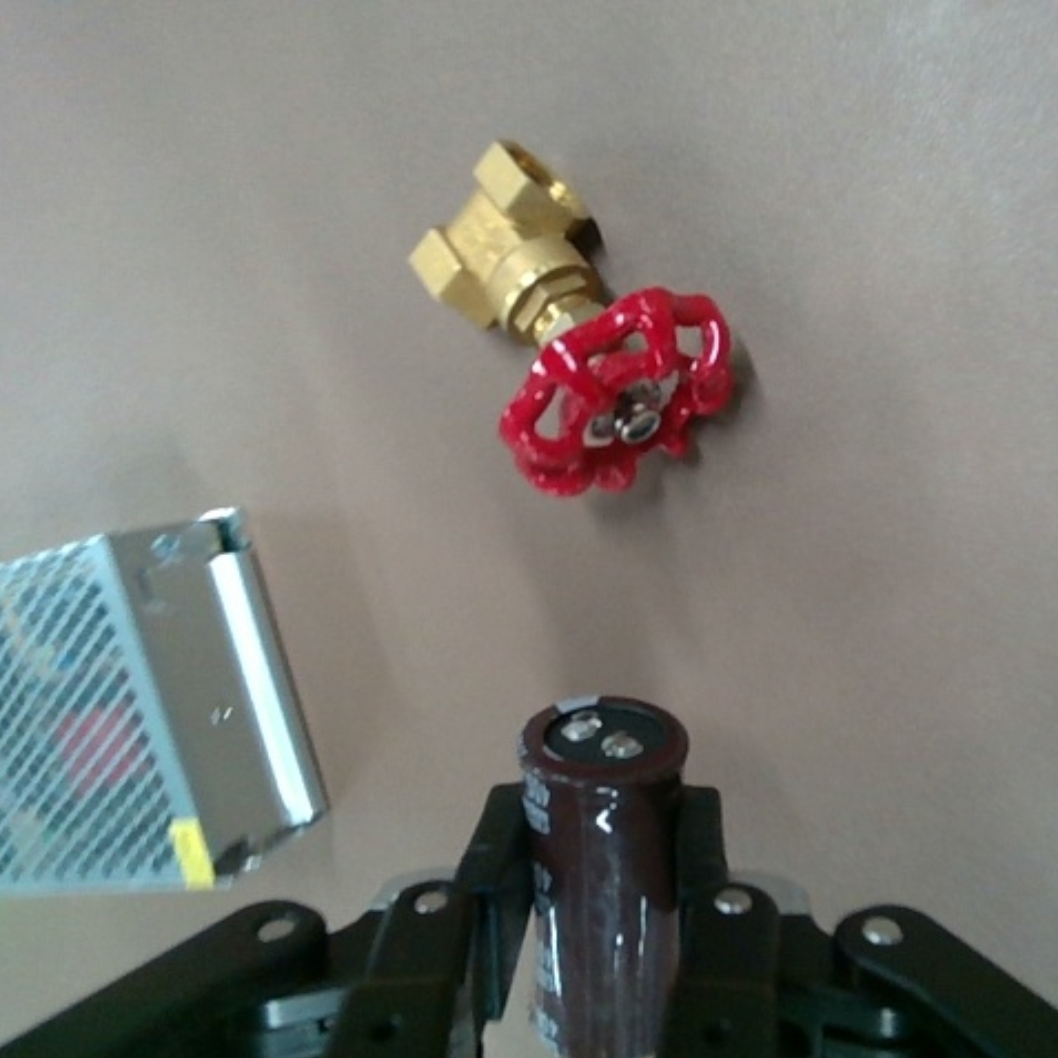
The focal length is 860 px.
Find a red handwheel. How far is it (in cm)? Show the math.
Pixel: (633, 398)
Opposite edges: (515, 453), (728, 334)
Size in the image = sqrt((728 - 515)^2 + (453 - 334)^2) = 244 px
Real size ≈ 4.7 cm
Distance from the camera = focal length * real size / size in the image = 860 * 4.7 / 244 = 16.6 cm
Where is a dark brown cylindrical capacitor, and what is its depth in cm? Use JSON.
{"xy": [602, 755], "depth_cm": 14.2}
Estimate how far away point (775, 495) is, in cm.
19.4
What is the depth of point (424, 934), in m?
0.110
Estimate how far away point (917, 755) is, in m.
0.194
